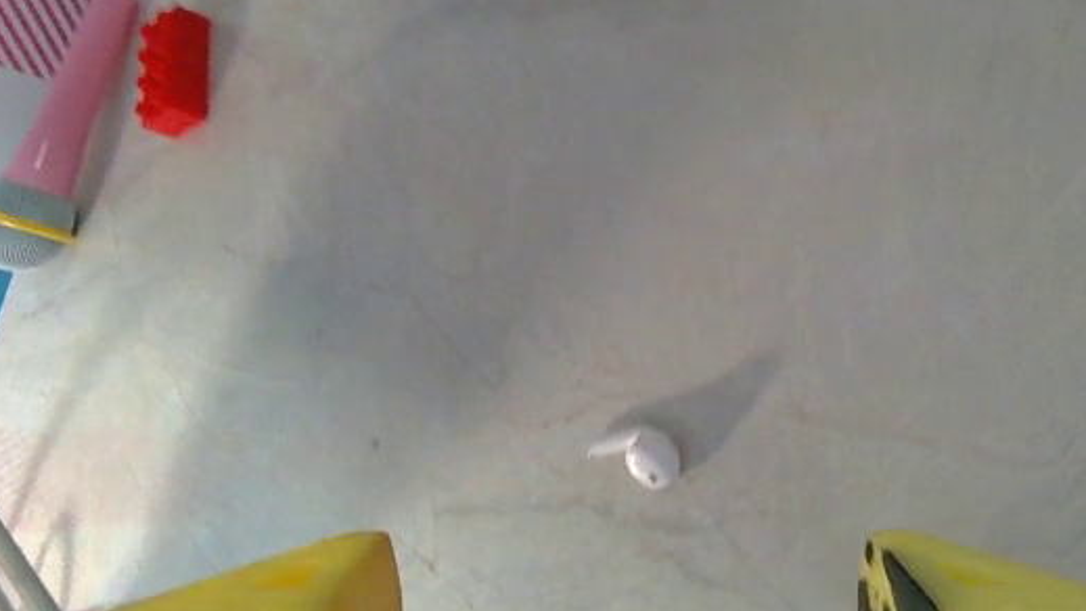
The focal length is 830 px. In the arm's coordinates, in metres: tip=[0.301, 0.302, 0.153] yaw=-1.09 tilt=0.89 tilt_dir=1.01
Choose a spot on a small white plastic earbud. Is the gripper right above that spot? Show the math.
Small white plastic earbud: at (649, 450)
Spot straight below the gripper: (918, 531)
Error right in the image ≈ -0.072 m
Error up in the image ≈ 0.023 m
Image right, in the arm's axes = (cos(yaw), sin(yaw)) = (cos(-1.09), sin(-1.09)) = (0.462, -0.887)
Image up, in the arm's axes = (-sin(yaw), cos(yaw)) = (0.887, 0.462)
Move = error right * image right + error up * image up = -0.072 * (0.462, -0.887) + 0.023 * (0.887, 0.462) = (-0.013, 0.074) m
New position = tip + move = (0.301, 0.302) + (-0.013, 0.074) = (0.288, 0.376) m
Length of the move = sqrt((-0.013)^2 + 0.074^2) = 0.075 m
Lined up (within 0.02 m)? 0.075 >= 0.02, so no
